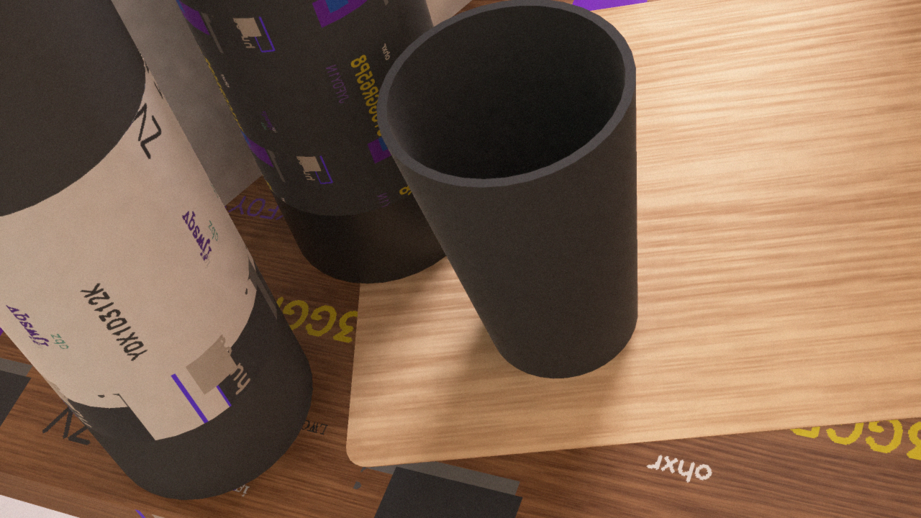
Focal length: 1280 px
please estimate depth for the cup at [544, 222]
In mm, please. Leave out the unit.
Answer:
358
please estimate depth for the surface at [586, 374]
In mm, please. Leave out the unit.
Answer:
435
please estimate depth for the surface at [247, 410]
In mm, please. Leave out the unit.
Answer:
416
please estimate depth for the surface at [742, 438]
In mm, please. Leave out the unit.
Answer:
408
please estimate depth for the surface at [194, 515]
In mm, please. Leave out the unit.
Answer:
434
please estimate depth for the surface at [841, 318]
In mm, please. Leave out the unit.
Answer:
427
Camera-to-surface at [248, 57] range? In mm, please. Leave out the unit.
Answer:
394
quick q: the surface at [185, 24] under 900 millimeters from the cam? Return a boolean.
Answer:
True
